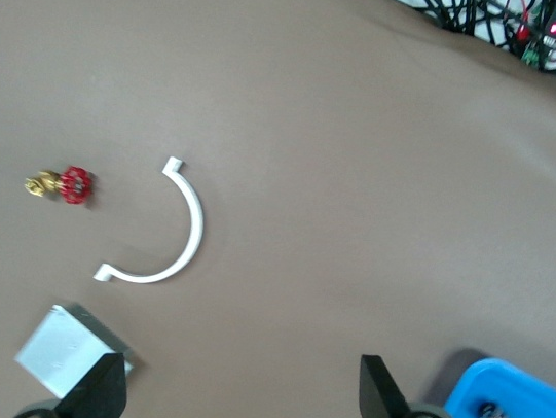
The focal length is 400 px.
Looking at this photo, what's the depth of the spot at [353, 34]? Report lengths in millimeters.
roughly 540 millimeters
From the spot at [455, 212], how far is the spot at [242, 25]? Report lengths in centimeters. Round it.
roughly 38 centimeters
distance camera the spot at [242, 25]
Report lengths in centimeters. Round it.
roughly 55 centimeters
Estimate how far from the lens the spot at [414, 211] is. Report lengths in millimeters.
roughly 533 millimeters
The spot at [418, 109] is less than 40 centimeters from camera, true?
no
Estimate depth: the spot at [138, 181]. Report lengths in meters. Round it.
roughly 0.55 meters
